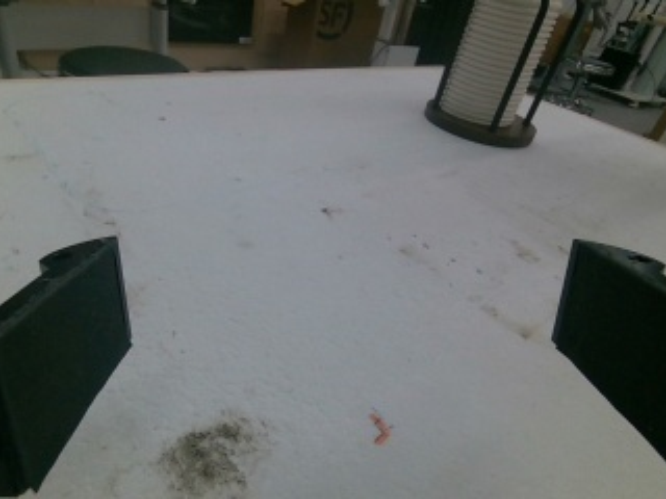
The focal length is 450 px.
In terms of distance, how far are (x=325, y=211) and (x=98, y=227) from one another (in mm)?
120

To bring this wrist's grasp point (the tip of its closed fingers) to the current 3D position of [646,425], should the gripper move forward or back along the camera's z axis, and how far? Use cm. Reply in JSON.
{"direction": "back", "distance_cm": 3.3}

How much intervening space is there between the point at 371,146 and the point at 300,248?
167 millimetres

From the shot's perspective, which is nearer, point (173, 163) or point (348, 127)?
point (173, 163)

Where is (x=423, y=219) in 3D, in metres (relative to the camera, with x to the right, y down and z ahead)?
(0.054, -0.018, 0.277)

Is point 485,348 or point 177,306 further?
point 485,348

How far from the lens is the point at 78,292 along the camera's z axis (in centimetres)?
7.0

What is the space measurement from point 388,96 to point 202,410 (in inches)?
16.77

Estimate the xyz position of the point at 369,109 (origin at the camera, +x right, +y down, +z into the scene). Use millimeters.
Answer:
(34, -136, 441)

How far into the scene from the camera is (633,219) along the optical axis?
1.141 feet

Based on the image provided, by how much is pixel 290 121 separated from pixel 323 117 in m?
0.039

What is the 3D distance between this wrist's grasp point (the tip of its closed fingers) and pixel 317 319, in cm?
7.4

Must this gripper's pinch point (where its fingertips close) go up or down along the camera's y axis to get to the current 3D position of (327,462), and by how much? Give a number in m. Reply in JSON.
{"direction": "down", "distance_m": 0.056}

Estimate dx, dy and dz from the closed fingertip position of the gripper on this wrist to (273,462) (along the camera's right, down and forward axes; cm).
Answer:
(-1.9, 5.5, 1.6)

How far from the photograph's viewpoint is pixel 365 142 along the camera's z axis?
36.5 cm

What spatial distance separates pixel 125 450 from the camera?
12.3cm

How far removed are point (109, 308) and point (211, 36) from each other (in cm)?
296.0

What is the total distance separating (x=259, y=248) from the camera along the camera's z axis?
216 mm

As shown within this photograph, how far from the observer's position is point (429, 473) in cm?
14.0

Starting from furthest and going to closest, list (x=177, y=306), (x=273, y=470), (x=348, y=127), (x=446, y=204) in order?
1. (x=348, y=127)
2. (x=446, y=204)
3. (x=177, y=306)
4. (x=273, y=470)

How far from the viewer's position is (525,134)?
44.0 centimetres

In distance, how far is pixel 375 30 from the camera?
2531 millimetres

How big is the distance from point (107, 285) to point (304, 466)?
8.4cm

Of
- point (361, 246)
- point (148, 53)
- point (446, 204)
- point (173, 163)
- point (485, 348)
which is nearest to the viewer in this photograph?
point (485, 348)

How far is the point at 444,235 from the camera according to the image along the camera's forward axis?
10.43 inches

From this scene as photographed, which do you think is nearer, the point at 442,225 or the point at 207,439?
the point at 207,439

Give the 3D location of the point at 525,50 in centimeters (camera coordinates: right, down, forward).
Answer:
(15.8, -16.4, 38.2)
